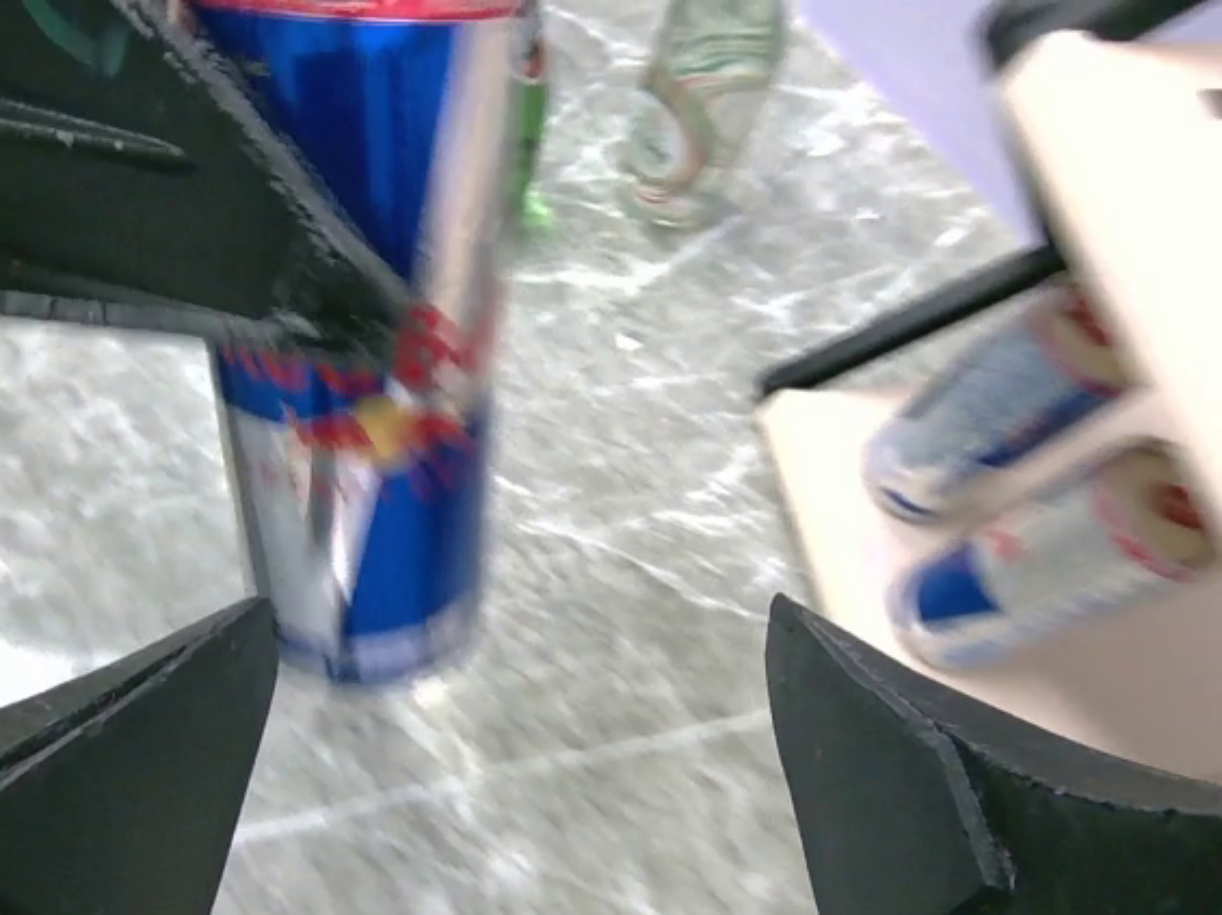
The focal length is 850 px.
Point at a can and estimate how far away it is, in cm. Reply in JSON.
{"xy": [1114, 535], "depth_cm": 28.7}
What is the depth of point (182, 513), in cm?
39.3
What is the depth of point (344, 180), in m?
0.119
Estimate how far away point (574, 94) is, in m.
0.541
